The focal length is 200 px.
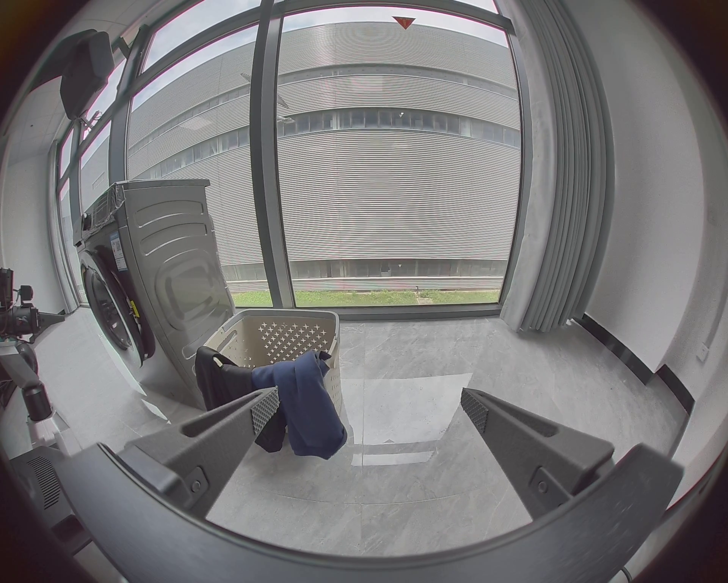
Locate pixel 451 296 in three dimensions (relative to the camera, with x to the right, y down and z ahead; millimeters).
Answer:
(579, 36, 1256)

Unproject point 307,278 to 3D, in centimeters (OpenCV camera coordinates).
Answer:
(-35.3, -8.2, 119.8)

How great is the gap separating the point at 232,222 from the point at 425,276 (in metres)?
1.234

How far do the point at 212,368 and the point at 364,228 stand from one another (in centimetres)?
94.6

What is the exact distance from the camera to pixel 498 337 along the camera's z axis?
100.2 cm

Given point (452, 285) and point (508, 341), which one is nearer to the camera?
point (508, 341)

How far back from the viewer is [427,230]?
1077 mm

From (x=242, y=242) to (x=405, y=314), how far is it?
1.112 meters

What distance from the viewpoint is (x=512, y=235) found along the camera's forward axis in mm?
1071

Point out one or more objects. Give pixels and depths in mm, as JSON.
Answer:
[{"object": "basket", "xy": [280, 341], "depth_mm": 685}]

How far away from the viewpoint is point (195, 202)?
21.74 inches

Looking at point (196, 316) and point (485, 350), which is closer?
point (196, 316)

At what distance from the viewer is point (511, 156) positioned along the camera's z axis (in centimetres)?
86.6

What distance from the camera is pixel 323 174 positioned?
94.8 centimetres

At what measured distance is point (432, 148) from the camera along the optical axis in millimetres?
884

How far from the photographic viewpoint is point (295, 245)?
43.75 inches

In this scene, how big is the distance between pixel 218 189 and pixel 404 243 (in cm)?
116.9

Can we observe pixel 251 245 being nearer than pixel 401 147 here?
No
